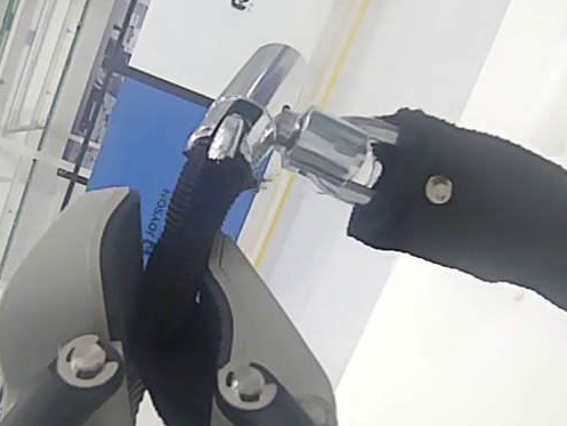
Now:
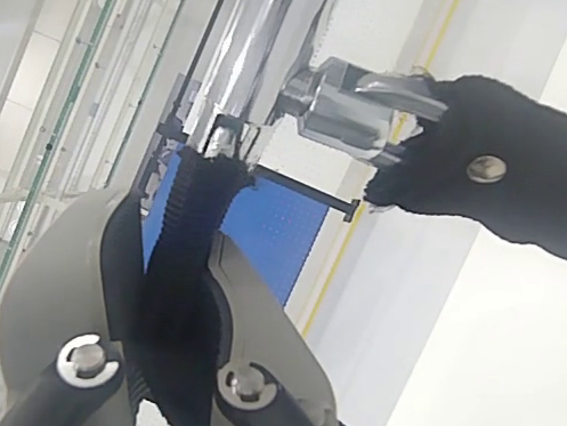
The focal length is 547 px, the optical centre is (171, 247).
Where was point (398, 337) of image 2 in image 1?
[345, 261]
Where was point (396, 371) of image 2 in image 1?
[344, 294]
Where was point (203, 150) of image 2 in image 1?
moved
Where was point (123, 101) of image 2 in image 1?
[61, 27]
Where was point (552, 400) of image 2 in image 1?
[490, 356]
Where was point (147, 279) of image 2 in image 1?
on the gripper
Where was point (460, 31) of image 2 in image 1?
out of view
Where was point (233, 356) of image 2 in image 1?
on the gripper
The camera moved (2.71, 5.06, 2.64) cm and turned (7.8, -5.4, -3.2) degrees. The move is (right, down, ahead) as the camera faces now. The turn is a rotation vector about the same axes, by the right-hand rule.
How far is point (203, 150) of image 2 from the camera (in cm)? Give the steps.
Match in image 1: it moved, so can't triangulate
Estimated depth ≈ 11.1 cm
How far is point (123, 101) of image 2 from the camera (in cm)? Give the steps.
Match in image 1: (61, 27)
Lens distortion: small
Without the rotation = (61, 27) rotated by (-7.8, 5.4, 3.2) degrees = (127, 108)
Disparity in y = 108 − 101 = 7 px, too small to triangulate
Estimated depth ≈ 561.4 cm
